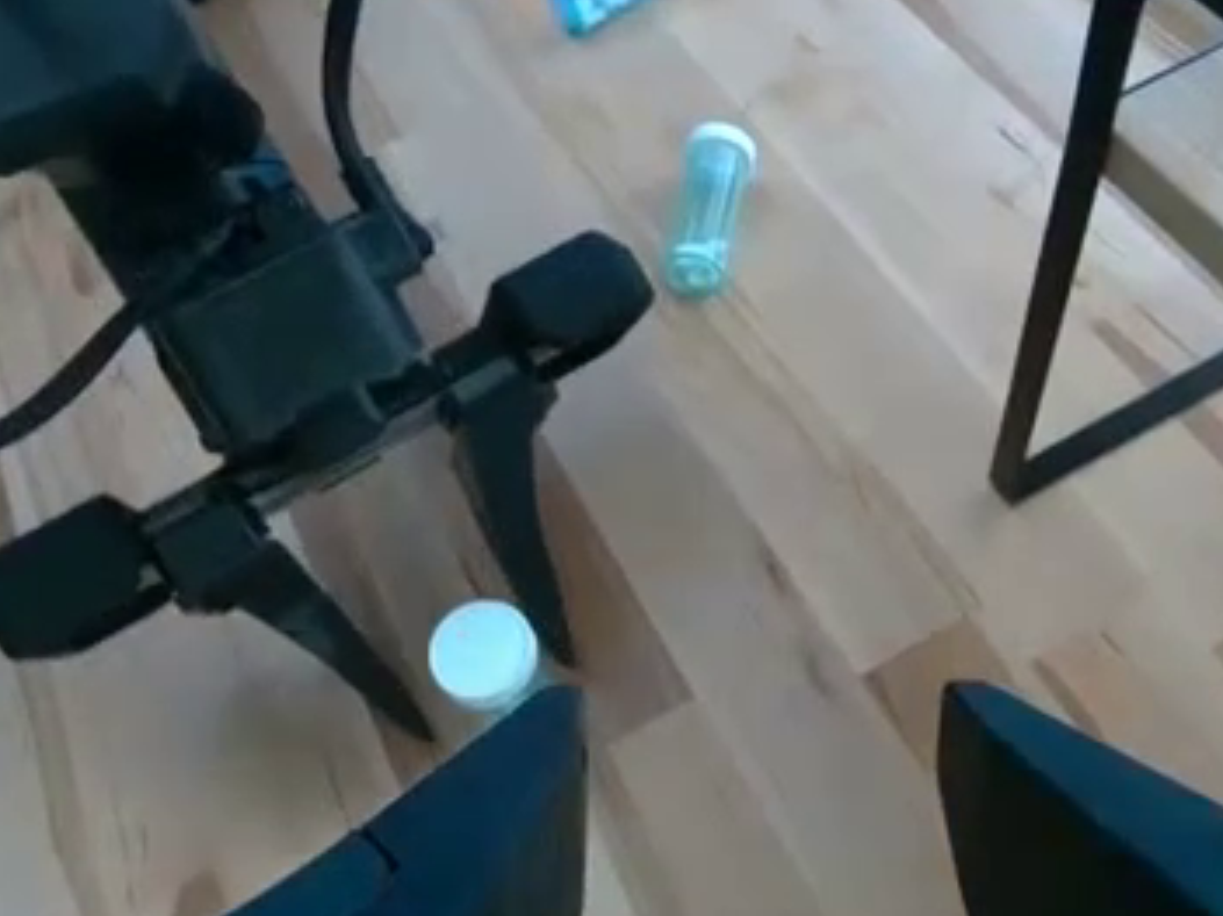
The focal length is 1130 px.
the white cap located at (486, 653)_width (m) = 0.027
